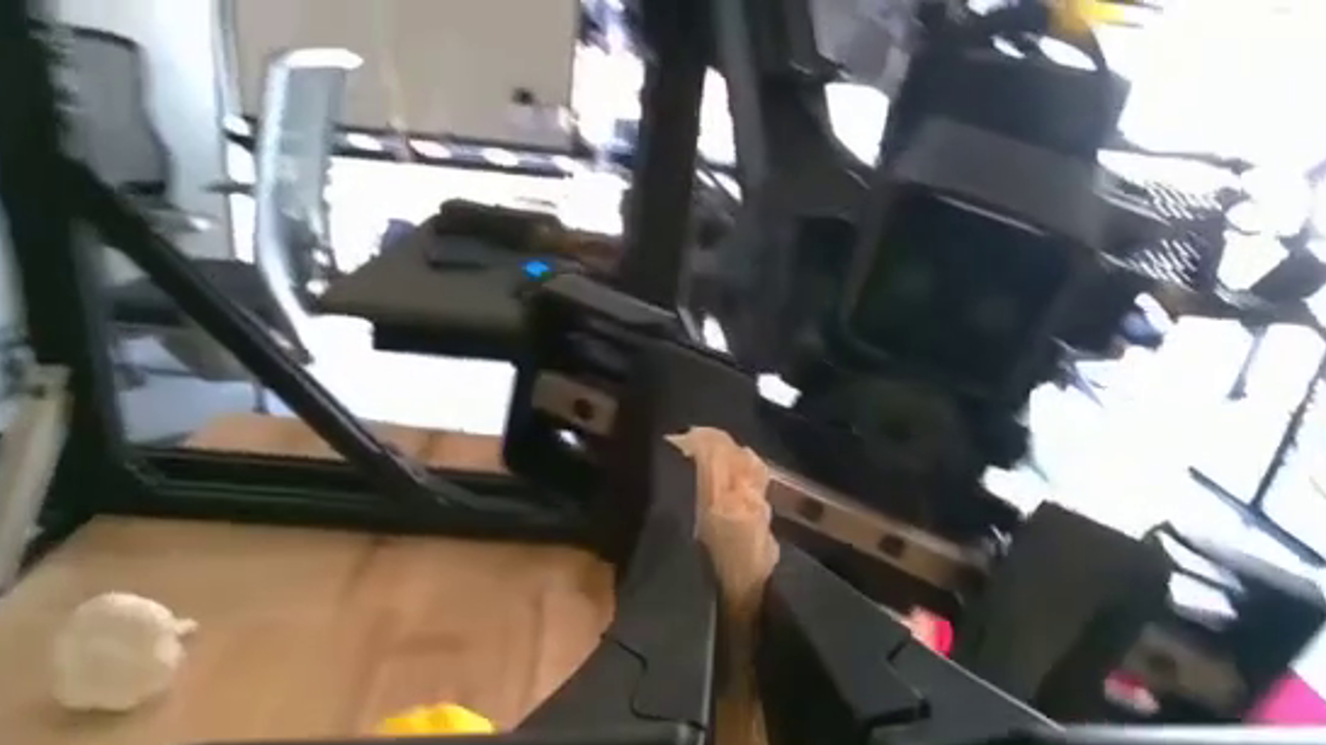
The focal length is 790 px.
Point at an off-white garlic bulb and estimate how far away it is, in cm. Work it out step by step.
Position in the image: (120, 634)
Opposite edges: (91, 710), (142, 597)
Size in the image = sqrt((142 - 91)^2 + (710 - 597)^2) = 124 px
Actual size: about 5.9 cm
Distance = focal length * actual size / size in the image = 790 * 5.9 / 124 = 37.6 cm
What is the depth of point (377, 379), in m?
0.90
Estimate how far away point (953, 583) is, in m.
0.18
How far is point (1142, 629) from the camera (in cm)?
15.5
